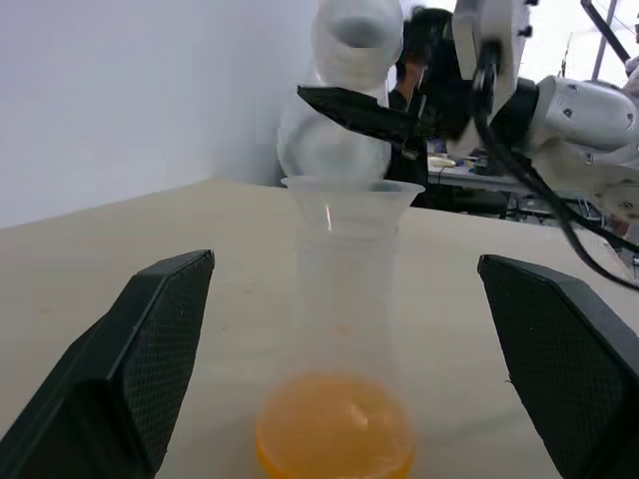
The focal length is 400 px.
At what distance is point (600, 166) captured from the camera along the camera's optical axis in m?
0.25

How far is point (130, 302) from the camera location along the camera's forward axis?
67 mm

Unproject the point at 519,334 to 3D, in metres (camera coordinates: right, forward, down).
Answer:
(0.042, 0.083, 0.020)

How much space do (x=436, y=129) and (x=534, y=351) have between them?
0.660 feet

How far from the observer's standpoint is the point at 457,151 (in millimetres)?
259

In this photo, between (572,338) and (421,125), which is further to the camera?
(421,125)

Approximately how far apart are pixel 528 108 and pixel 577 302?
22.0cm

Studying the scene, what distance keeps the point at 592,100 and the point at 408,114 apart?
0.371 ft

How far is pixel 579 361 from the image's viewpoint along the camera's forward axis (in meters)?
0.07

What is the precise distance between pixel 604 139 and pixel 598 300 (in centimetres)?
22.9

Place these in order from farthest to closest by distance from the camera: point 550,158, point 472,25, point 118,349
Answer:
point 550,158
point 472,25
point 118,349

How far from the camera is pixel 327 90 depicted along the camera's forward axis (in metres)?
0.26

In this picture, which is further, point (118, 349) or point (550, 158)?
point (550, 158)

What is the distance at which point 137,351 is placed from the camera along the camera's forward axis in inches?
2.40

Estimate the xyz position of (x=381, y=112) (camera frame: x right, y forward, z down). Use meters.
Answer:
(0.040, 0.254, -0.083)

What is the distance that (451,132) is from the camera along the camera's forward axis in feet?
0.82

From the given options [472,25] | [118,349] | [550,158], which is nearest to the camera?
[118,349]

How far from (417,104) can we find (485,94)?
2.07 inches

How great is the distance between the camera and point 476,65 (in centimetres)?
20.1

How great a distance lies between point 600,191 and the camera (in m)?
0.27

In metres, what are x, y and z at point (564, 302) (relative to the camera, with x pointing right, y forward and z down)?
(0.043, 0.069, 0.011)

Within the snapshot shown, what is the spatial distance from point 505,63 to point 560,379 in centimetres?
18.1

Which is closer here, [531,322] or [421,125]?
[531,322]
